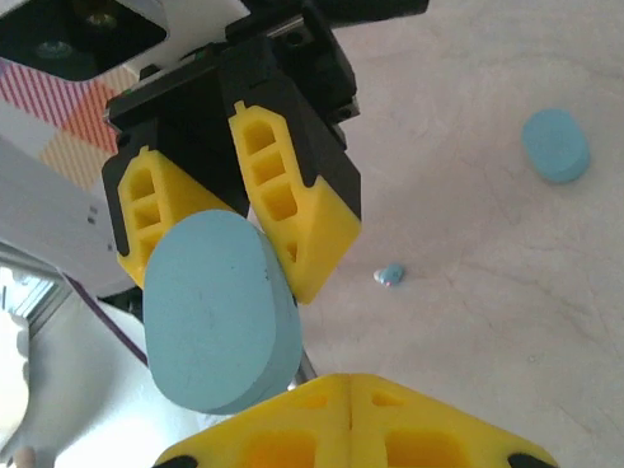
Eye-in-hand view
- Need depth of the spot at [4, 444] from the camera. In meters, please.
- It's roughly 0.782 meters from the lens.
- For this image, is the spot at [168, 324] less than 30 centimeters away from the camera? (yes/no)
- yes
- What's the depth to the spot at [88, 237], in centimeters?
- Maybe 43.1 centimeters.
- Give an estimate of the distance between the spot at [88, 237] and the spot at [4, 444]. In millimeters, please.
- ~540 millimeters
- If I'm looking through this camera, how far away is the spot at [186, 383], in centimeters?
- About 13.8 centimeters.
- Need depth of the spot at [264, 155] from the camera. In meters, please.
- Around 0.160 meters.
